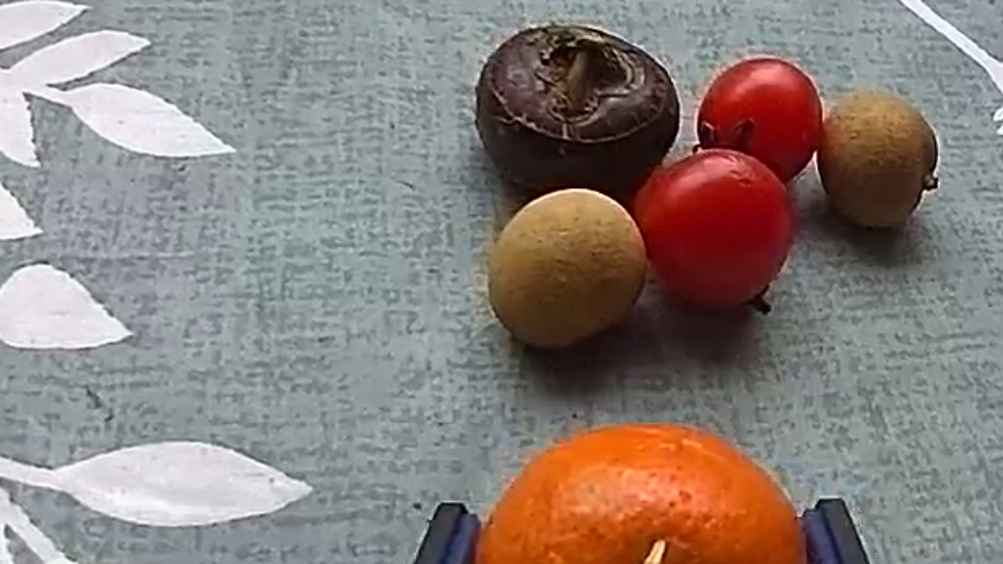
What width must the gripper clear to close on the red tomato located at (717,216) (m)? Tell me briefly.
About 0.028 meters across.
